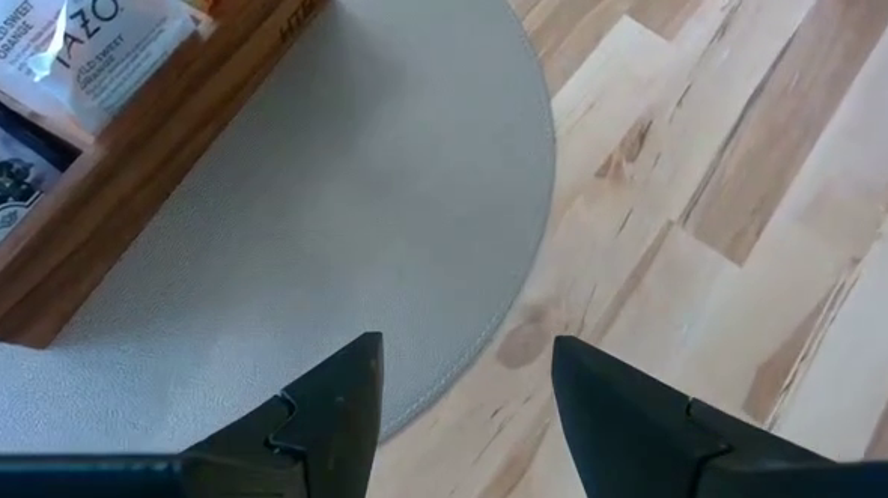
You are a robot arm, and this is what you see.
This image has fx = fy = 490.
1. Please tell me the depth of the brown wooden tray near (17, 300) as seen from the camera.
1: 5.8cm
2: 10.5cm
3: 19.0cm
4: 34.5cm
3
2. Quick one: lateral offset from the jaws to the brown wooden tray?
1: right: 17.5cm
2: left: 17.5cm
2
